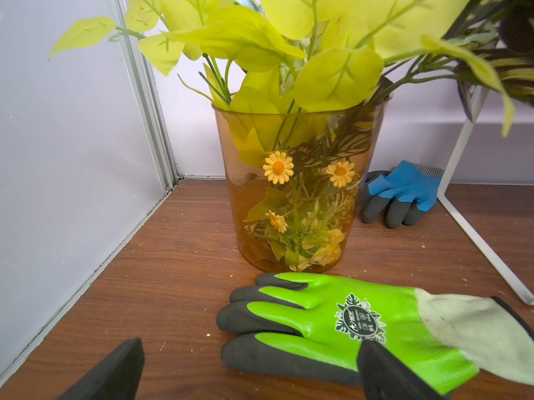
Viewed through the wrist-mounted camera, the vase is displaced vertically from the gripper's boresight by 42 mm up.
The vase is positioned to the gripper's right.
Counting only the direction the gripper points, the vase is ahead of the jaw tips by 119 mm.
